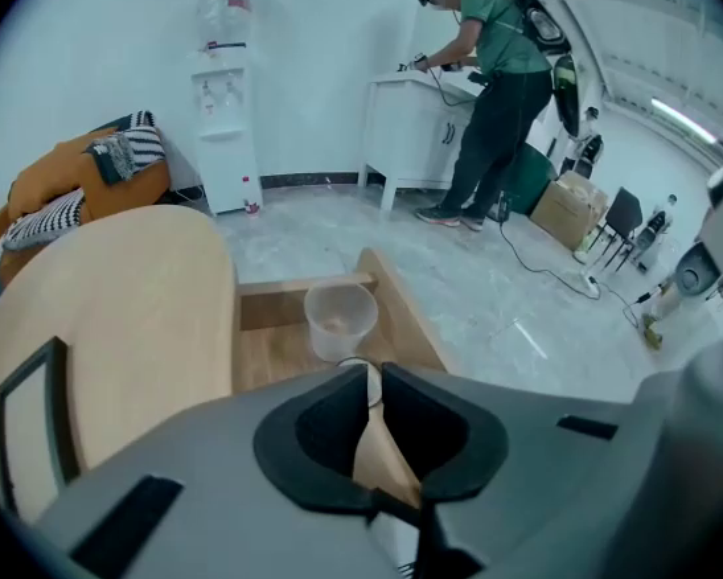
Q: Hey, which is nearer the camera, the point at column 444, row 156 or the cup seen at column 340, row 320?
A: The cup seen at column 340, row 320.
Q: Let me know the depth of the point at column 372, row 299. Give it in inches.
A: 7.7 inches.
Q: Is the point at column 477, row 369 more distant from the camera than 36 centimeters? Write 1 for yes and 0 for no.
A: 1
